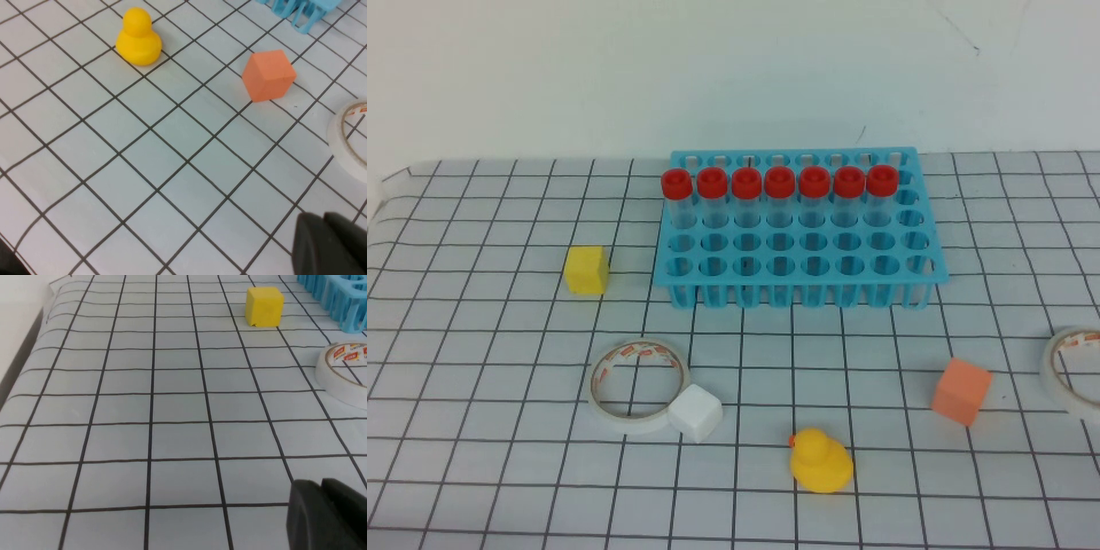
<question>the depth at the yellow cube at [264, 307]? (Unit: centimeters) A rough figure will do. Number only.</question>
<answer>42</answer>
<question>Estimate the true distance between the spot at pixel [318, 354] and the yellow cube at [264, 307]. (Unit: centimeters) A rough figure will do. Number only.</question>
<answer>9</answer>
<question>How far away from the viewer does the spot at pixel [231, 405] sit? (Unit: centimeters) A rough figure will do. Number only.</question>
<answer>31</answer>
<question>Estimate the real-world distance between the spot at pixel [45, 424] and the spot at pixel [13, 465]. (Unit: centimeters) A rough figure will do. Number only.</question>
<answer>5</answer>
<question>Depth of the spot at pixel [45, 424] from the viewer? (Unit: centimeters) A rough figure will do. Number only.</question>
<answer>29</answer>
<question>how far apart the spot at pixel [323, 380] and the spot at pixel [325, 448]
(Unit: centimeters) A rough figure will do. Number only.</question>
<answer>9</answer>
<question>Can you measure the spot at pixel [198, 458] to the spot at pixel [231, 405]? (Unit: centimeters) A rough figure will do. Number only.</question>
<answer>7</answer>
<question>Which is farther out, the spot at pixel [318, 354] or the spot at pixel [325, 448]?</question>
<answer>spot at pixel [318, 354]</answer>
